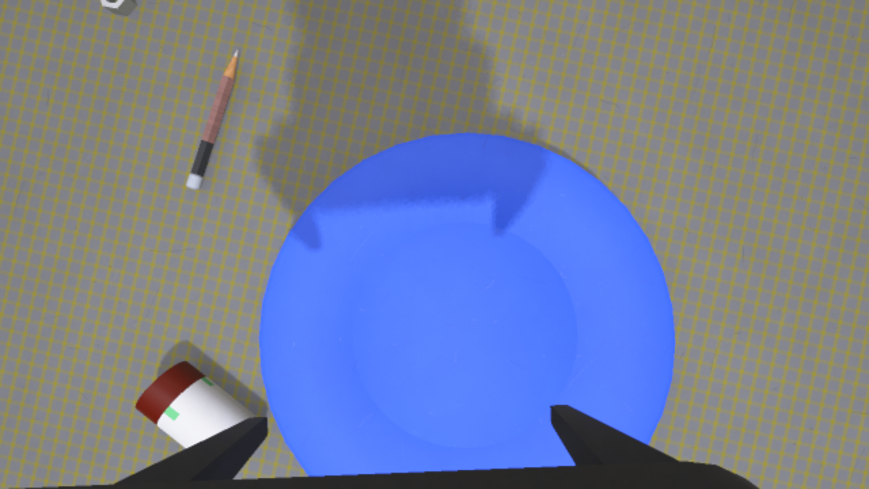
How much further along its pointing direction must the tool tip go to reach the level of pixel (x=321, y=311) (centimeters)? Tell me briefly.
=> 11.3 cm or so.
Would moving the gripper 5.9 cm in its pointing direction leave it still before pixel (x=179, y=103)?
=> yep
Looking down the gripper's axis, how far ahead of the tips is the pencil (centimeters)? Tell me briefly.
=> 11.5 cm ahead.
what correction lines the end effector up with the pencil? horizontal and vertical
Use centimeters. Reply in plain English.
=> 12.9 cm to the left and 13.1 cm up to line up with the pencil.
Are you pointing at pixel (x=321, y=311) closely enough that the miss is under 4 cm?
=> nope
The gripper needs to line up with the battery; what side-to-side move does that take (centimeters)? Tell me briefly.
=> My estimate is 12.7 cm to the left.
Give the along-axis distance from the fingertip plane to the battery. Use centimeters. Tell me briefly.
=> 9.4 cm from the fingertips.
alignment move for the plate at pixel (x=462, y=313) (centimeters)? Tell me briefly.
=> It needs 2.5 cm to the right and 1.5 cm up.
